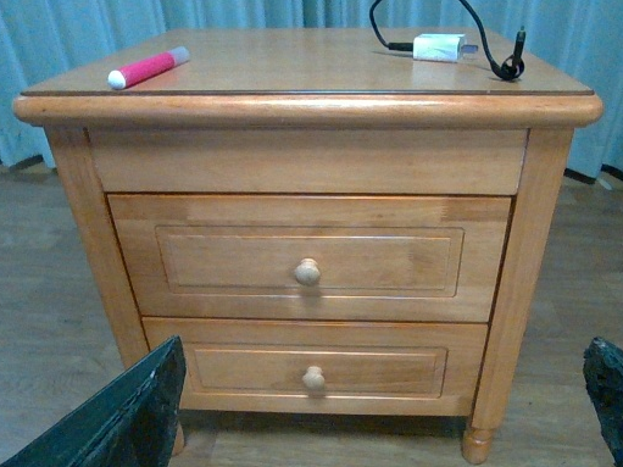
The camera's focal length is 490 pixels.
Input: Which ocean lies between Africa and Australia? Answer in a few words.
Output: The Indian Ocean
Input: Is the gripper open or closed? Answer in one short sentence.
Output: The gripper is open.
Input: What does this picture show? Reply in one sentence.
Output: A light wooden cabinet with round knobs stands on a wood-look floor, with a pink marker-like stick and a white block with a black cable on its top, and dark gripper fingers at the lower edges of the view.
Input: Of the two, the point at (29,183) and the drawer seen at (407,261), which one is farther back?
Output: The point at (29,183).
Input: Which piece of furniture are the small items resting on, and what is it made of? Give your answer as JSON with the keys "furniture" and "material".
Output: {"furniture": "cabinet with drawers", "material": "wood"}
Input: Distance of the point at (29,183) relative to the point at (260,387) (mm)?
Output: Approximately 1214 mm.
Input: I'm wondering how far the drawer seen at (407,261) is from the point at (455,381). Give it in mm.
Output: Approximately 175 mm.
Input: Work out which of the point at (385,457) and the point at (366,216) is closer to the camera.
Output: The point at (366,216).
